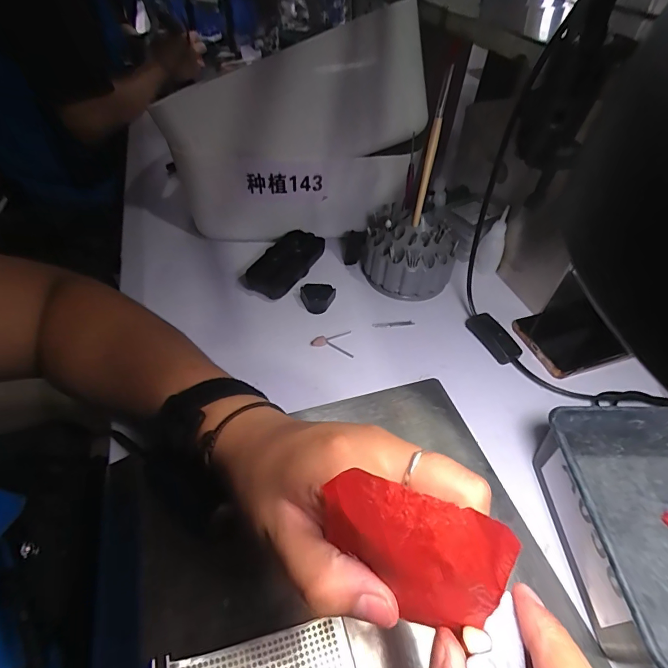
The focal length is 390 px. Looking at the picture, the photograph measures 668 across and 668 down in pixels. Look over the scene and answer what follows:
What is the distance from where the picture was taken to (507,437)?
1.120ft

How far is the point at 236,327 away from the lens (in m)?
0.419

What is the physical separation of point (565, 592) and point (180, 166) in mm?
526

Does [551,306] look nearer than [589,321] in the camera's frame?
Yes

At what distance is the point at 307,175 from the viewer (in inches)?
17.20

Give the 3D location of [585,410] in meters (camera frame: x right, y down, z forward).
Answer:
(0.186, 0.057, 0.289)

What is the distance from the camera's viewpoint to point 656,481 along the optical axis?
1.041ft

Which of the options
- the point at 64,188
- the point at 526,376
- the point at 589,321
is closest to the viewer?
the point at 526,376

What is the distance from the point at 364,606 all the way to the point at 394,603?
0.012 metres

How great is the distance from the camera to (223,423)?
237mm

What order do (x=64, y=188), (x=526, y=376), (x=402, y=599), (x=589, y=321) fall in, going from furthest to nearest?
(x=64, y=188) → (x=589, y=321) → (x=526, y=376) → (x=402, y=599)

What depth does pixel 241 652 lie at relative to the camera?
0.706 ft

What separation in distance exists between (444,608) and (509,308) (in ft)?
1.332

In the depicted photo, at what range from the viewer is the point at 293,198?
46.1 cm

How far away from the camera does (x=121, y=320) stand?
319 millimetres

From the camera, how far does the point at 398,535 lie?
0.141 meters

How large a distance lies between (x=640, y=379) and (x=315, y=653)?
39.5 centimetres

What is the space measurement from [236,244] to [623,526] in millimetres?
482

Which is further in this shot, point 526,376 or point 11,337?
point 526,376

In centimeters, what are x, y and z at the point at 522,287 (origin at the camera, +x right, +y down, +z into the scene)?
(21.8, -5.4, 45.2)

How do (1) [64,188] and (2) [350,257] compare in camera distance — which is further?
(1) [64,188]

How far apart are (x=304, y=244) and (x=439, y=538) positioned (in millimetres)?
408

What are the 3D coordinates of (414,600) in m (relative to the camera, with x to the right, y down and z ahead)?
(0.032, 0.105, 0.155)
